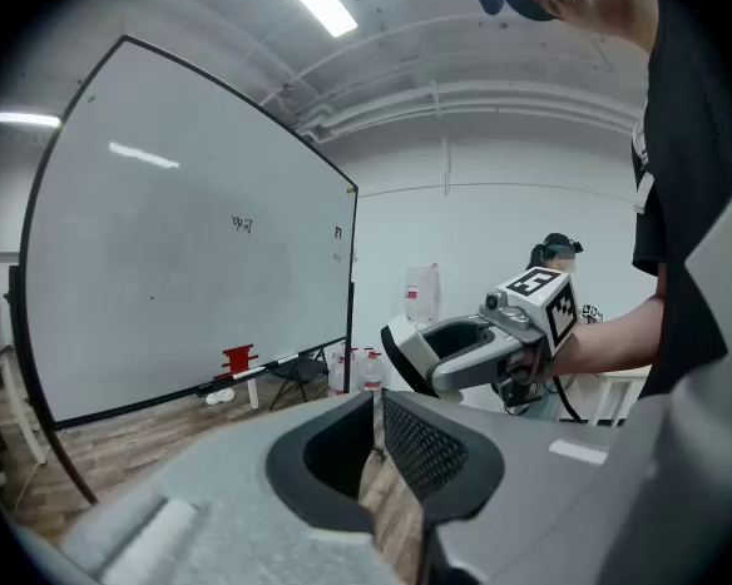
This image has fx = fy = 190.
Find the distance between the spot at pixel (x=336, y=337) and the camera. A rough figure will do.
1.1 metres
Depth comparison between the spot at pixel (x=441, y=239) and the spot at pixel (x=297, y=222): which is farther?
the spot at pixel (x=441, y=239)
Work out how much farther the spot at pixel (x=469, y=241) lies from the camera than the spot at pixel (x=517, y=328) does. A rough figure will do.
1.5 metres
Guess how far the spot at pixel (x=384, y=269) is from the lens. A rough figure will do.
2.0 metres
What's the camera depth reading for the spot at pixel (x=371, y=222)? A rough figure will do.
2.1 metres
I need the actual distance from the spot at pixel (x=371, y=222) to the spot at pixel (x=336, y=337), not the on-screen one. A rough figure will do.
1.5 metres
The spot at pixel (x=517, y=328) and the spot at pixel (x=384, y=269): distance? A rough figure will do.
1.9 metres
